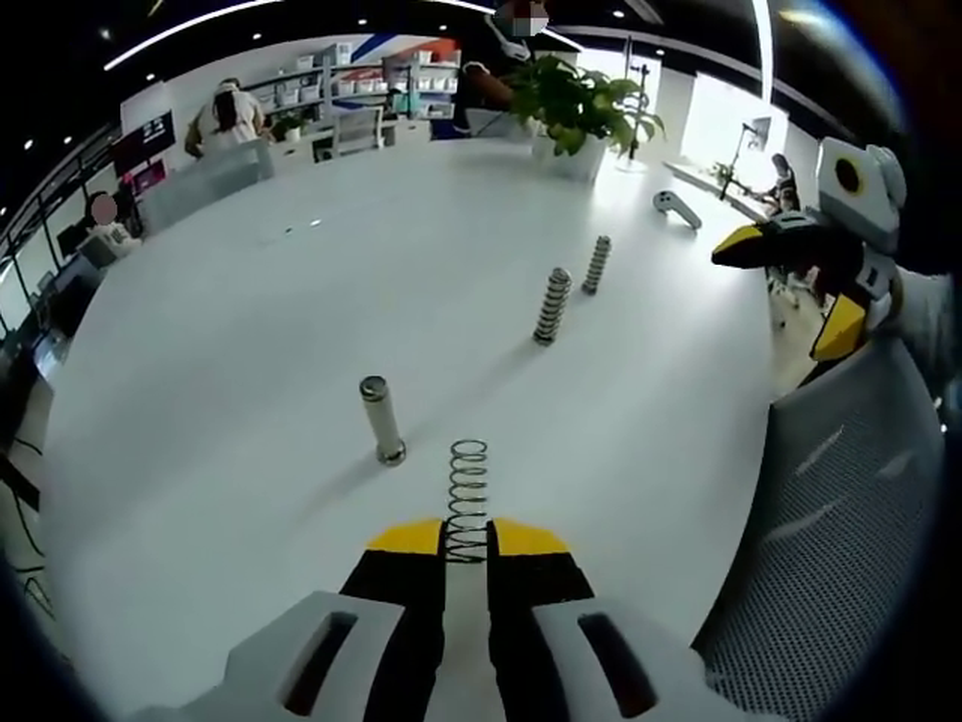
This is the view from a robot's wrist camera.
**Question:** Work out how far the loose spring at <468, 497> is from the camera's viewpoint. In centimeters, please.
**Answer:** 15 centimeters

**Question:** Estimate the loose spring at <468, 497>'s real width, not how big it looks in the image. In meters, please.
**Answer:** 0.02 meters

